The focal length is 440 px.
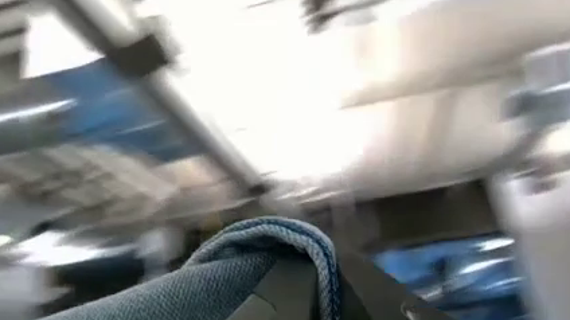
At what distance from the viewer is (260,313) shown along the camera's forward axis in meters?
0.07

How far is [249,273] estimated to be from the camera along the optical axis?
0.10m

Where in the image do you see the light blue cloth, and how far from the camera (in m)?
[297,242], 0.093 m

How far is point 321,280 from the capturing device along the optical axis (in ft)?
0.27

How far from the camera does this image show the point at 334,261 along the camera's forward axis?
0.296ft

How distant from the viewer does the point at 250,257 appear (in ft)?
0.33

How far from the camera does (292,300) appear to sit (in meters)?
0.07

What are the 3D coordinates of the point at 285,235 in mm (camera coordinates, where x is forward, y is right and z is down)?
(95, 0, 17)

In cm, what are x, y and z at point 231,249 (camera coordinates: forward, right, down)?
(10.4, -1.3, 2.2)

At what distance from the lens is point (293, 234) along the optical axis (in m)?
0.09

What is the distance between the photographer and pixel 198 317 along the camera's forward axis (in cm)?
9.8
